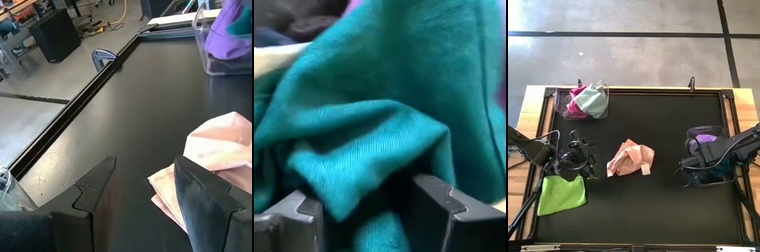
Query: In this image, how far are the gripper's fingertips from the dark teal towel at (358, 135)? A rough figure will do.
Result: roughly 22 mm
